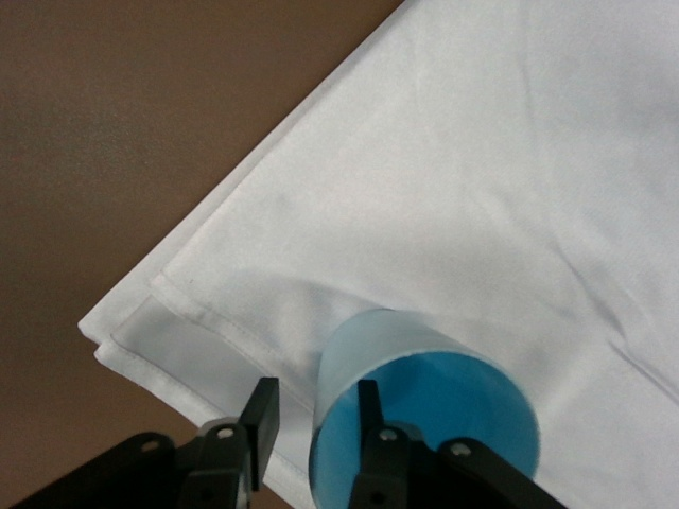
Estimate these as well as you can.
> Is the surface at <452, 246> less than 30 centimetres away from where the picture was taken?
Yes.
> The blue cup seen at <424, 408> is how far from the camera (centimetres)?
19.7 centimetres.
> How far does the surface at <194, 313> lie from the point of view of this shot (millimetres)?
192 millimetres.
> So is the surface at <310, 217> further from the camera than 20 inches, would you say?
No.
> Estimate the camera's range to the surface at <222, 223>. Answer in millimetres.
192 millimetres.
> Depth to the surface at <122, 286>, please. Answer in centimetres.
19.2 centimetres.
